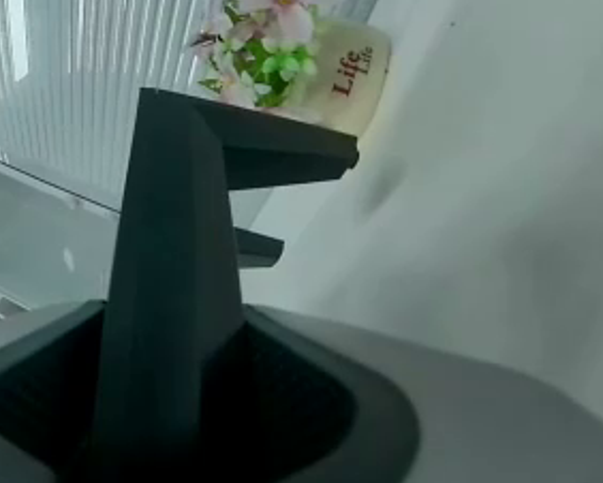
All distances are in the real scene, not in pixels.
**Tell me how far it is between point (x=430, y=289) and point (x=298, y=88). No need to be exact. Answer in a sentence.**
My estimate is 167 mm.

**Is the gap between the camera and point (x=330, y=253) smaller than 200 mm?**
No.

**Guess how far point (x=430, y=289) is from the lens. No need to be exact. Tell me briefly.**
Approximately 183 mm.

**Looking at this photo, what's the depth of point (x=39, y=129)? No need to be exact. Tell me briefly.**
451 mm, roughly.

